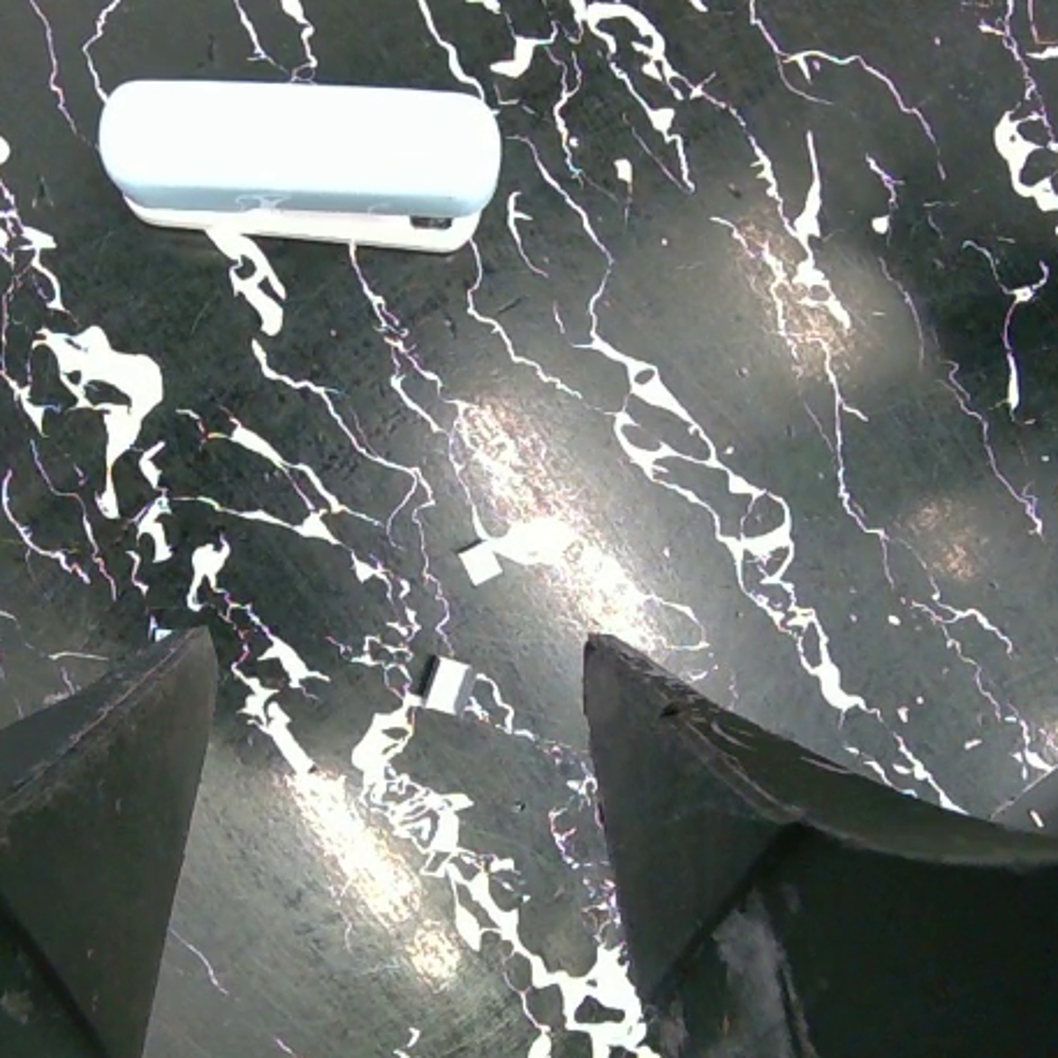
From one end to the other, the stapler is roughly 10 cm.
The camera's distance to the stapler comes out to 23 cm.
